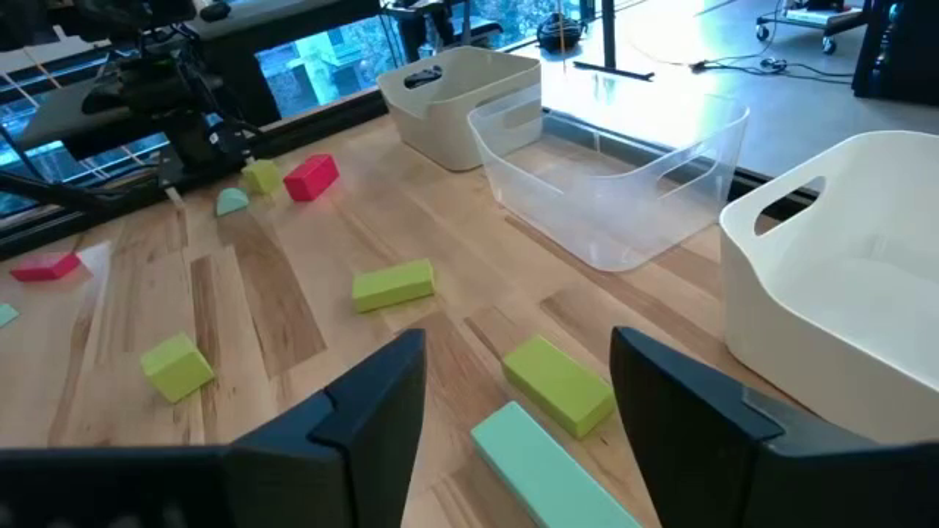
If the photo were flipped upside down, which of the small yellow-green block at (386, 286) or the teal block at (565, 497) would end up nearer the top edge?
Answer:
the teal block
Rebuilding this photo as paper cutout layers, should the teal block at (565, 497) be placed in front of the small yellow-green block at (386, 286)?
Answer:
yes
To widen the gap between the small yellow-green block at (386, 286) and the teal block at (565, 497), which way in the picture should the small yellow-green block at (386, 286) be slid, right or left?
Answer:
left
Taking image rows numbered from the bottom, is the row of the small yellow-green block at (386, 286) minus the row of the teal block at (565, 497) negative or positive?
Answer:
positive
